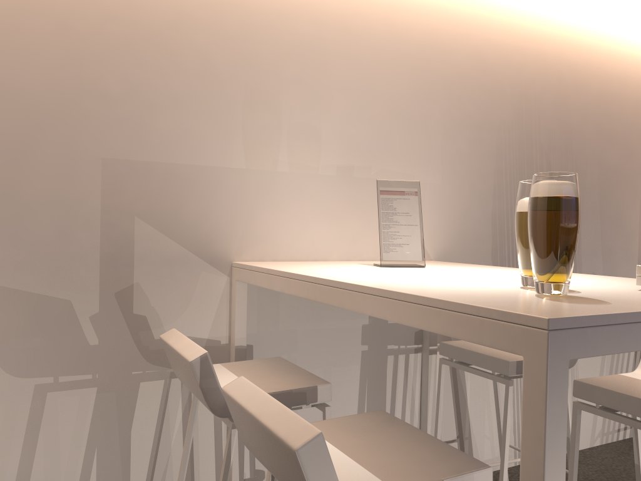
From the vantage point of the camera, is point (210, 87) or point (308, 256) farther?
point (308, 256)

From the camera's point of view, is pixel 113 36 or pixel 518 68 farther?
pixel 518 68

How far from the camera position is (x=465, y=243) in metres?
2.74

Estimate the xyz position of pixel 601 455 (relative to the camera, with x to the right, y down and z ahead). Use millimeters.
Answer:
(1578, 1202, 3113)

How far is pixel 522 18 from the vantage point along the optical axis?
2883 mm

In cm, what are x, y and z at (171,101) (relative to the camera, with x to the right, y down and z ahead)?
(-55, -51, 206)

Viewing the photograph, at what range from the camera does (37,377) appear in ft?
6.14

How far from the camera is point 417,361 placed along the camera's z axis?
2621 mm

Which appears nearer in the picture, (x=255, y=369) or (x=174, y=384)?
(x=255, y=369)

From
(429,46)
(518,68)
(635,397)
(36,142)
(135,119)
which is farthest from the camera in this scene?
(518,68)

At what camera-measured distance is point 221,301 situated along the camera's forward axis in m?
2.17

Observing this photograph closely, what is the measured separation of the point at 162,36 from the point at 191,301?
0.99 m

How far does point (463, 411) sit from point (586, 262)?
116cm

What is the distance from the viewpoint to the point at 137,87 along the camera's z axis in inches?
78.7

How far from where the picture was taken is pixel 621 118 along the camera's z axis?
3.28m

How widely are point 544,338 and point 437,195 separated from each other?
1.84 meters

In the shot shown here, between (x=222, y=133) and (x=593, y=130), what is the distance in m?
2.20

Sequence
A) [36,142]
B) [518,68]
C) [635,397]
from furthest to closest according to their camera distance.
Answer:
[518,68] > [36,142] > [635,397]

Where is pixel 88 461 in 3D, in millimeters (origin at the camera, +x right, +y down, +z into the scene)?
(-816, 776, 1953)

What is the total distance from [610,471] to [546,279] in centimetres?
230

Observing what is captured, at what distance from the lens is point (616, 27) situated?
324cm

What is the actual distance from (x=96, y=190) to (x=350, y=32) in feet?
4.12

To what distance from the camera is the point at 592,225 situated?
3.18m
